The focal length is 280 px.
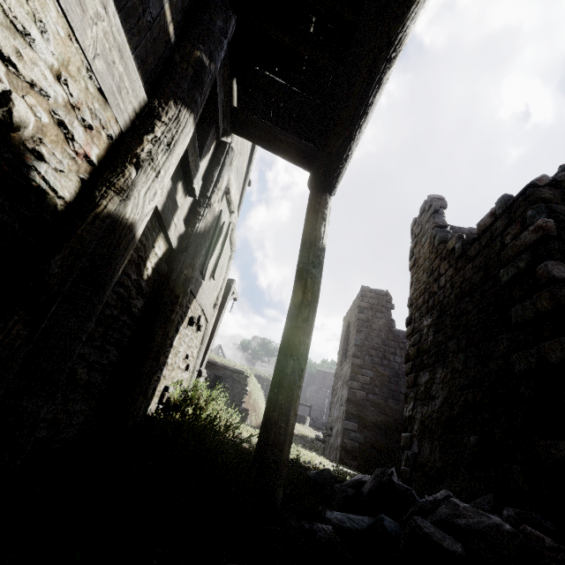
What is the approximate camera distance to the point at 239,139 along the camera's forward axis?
662 cm

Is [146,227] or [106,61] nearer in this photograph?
[106,61]

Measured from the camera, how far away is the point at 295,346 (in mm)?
3861

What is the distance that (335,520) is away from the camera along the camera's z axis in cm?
346

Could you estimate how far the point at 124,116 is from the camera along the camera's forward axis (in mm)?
2168

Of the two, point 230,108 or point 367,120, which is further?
point 230,108

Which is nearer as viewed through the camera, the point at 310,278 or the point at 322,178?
the point at 310,278

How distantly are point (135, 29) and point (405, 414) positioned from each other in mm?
10049

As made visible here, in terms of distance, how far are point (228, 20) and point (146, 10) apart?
150cm

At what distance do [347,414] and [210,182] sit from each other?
565 inches

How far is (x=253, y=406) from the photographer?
18859 mm

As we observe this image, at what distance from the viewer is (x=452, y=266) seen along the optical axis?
7.67m

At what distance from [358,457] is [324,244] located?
45.2 feet

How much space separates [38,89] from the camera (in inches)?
59.5

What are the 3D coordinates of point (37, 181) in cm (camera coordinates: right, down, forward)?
(-143, -59, 165)

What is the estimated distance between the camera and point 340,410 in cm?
1659

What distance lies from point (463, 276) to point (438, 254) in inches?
78.2

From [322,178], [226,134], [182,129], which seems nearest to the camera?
[182,129]

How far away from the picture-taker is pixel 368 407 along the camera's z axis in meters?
15.3

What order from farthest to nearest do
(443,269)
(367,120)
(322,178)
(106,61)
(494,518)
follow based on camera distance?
(443,269) > (322,178) > (367,120) > (494,518) > (106,61)

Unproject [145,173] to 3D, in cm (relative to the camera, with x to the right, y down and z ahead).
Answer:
(-110, -87, 226)

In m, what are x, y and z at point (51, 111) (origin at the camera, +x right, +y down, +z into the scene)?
(-1.32, -0.98, 1.62)

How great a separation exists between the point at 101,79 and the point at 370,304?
17.9 m
